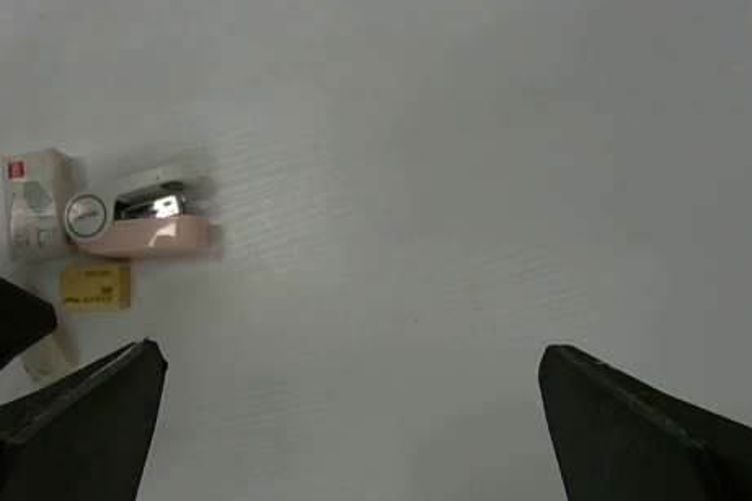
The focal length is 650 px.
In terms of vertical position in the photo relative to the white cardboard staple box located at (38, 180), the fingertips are further down.
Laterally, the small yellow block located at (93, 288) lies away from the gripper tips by 12.5 cm left.
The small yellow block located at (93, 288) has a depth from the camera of 31.6 cm.
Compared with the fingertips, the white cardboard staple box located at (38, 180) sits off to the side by 15.7 cm left.
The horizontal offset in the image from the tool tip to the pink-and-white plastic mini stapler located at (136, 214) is 10.2 cm left.
